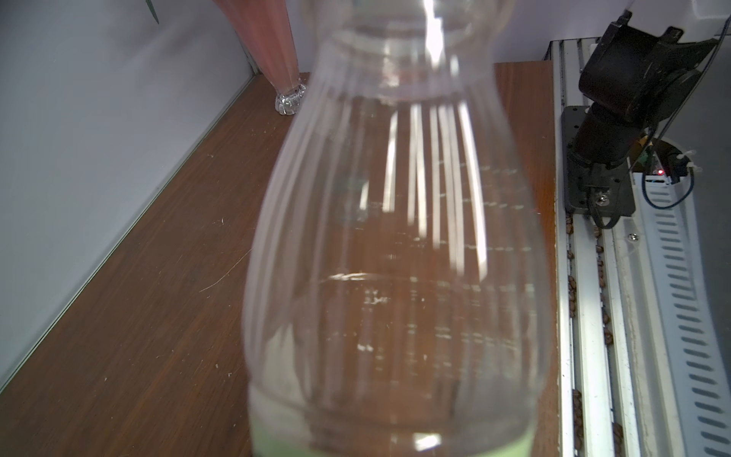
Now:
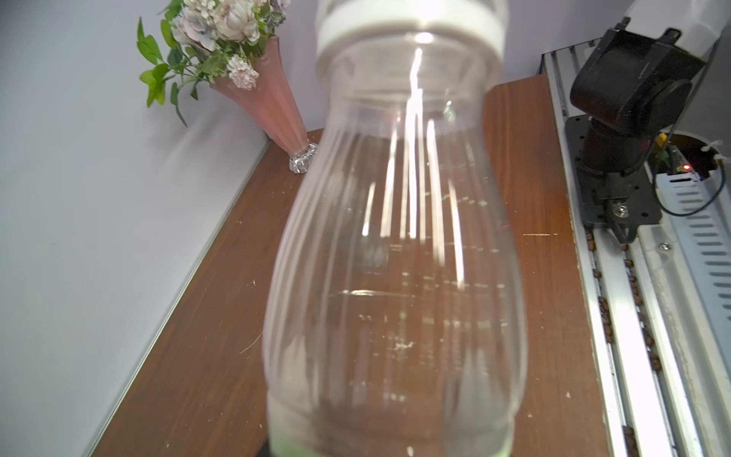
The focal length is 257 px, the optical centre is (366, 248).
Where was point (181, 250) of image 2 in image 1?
[138, 174]
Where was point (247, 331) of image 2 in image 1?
[210, 270]
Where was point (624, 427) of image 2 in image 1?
[573, 390]
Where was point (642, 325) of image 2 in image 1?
[602, 304]
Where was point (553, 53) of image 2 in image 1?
[561, 42]
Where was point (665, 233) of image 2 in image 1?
[635, 225]
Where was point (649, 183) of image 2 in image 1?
[629, 178]
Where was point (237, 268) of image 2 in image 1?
[204, 204]
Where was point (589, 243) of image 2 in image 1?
[568, 226]
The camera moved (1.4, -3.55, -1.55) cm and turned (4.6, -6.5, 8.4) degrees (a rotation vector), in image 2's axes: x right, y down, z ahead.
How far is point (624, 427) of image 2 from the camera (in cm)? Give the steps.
Match in image 1: (573, 390)
Lens distortion: small, but non-square pixels can throw off triangulation
Depth ≈ 23.1 cm
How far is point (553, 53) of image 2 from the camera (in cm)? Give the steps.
Match in image 1: (561, 42)
Lens distortion: small, but non-square pixels can throw off triangulation
Depth ≈ 50.2 cm
